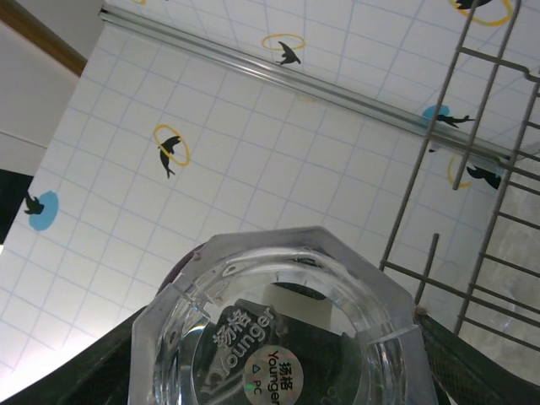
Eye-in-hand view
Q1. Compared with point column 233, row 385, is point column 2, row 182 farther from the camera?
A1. yes

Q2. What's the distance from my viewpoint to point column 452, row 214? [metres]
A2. 0.69 meters

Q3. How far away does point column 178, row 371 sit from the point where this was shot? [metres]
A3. 0.08 meters

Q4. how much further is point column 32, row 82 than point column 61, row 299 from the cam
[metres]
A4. 0.94 meters

